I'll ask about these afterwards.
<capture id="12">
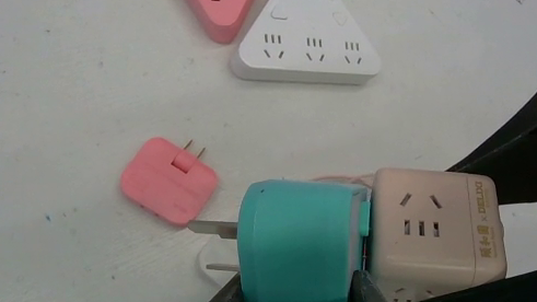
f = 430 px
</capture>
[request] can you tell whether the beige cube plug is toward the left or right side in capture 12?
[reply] right
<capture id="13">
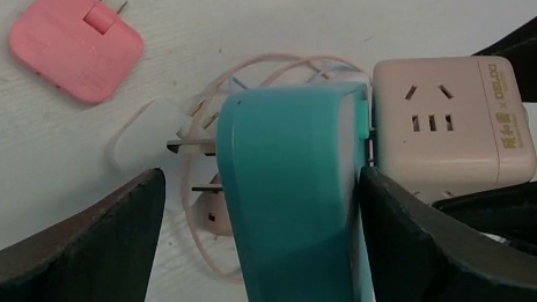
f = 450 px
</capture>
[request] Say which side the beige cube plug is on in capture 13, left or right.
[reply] right
